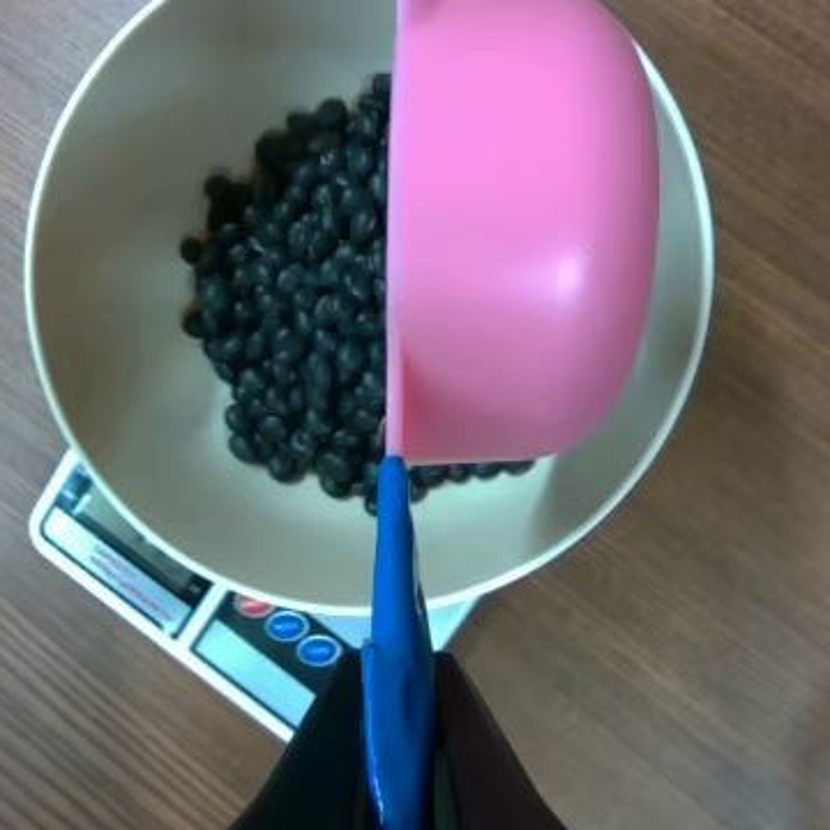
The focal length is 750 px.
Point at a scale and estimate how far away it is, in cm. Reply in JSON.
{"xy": [263, 649], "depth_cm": 26.9}
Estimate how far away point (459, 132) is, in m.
0.107
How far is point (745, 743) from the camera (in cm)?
26.9
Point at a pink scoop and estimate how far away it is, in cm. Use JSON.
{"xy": [526, 187], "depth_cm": 10.6}
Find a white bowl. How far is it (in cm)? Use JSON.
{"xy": [213, 65], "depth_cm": 20.8}
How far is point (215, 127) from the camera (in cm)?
22.4
